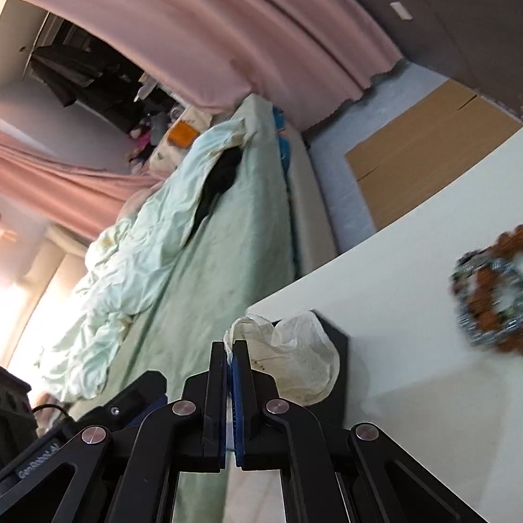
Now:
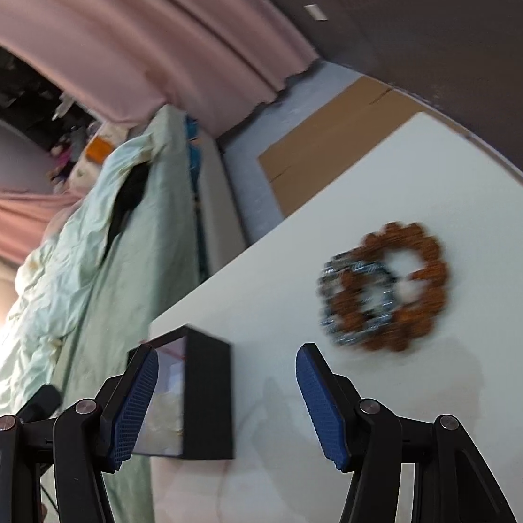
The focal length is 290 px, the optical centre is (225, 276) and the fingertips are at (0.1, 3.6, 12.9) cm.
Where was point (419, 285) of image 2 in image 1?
out of view
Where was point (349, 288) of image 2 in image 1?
[484, 286]
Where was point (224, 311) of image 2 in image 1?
[339, 302]
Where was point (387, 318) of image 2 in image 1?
out of view
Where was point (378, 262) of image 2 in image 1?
[511, 262]
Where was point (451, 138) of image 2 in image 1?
out of view
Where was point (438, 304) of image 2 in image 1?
out of view
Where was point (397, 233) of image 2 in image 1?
out of view
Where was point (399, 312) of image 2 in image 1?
out of view
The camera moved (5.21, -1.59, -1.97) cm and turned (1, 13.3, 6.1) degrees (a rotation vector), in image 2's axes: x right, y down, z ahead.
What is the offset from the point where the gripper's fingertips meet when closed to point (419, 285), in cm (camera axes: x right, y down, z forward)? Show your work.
Same point in image 1: out of view, so can't triangulate
Depth ≈ 15.5 cm
Right of the camera ≈ 12.4 cm
Down from the camera ≈ 0.6 cm
From the fingertips = (right, down, depth) - fingertips = (12.4, 0.6, 15.5) - (0.1, 3.6, 12.9) = (12.3, -3.0, 2.6) cm
Between the fingers? no
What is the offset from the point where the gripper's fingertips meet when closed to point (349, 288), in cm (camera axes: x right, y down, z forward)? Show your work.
Same point in image 1: (484, 286)
Lens distortion: too large to triangulate
Depth ≈ 18.9 cm
Right of the camera ≈ 8.6 cm
Down from the camera ≈ 0.8 cm
From the fingertips = (right, down, depth) - fingertips = (8.6, 0.8, 18.9) - (0.1, 3.6, 12.9) = (8.5, -2.8, 6.0) cm
Between the fingers? no
